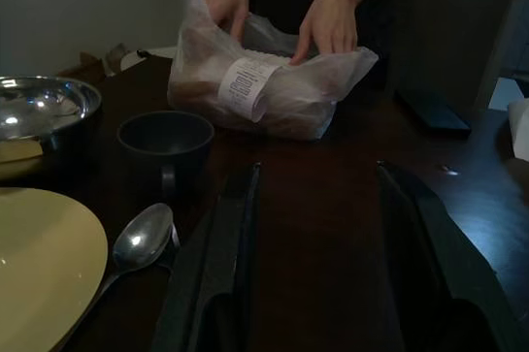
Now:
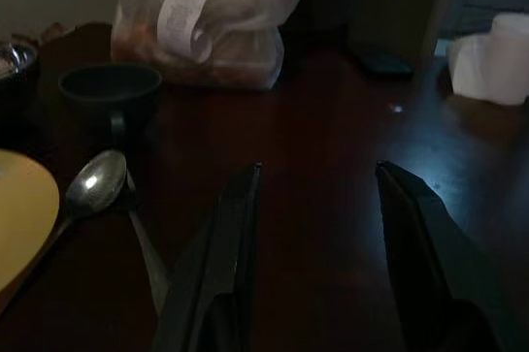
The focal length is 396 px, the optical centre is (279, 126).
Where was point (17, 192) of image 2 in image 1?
[71, 240]
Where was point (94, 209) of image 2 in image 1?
[139, 265]
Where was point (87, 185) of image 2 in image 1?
[134, 241]
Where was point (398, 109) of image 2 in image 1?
[453, 172]
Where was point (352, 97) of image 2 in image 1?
[403, 154]
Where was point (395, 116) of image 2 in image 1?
[449, 180]
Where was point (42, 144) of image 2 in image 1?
[96, 186]
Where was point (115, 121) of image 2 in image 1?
[166, 176]
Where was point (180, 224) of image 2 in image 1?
hidden
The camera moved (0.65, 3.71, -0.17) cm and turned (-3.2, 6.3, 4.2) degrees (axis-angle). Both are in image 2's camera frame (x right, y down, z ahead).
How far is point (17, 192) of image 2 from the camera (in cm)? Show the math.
In image 1: (71, 240)
Lens distortion: small
With the camera's turn undone = (71, 240) rotated by (3.2, -6.3, -4.2) degrees = (25, 240)
Parallax in y = 240 − 192 = 48 px
Pixels from centre = 240 − 126 = 114 px
Depth = (focal length × move down − pixels from centre × move ahead) ÷ parallax = (396 × 3.71 − 114 × (-0.17)) ÷ 48 = (1469.16 − (-19.38)) ÷ 48 = 1488.54 ÷ 48 = 31.0 cm
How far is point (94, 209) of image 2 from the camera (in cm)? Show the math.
In image 1: (139, 265)
Lens distortion: small
With the camera's turn undone = (139, 265) rotated by (3.2, -6.3, -4.2) degrees = (101, 258)
Parallax in y = 258 − 209 = 49 px
Pixels from centre = 258 − 126 = 132 px
Depth = (focal length × move down − pixels from centre × move ahead) ÷ parallax = (396 × 3.71 − 132 × (-0.17)) ÷ 49 = (1469.16 − (-22.44)) ÷ 49 = 1491.6 ÷ 49 = 30.4 cm
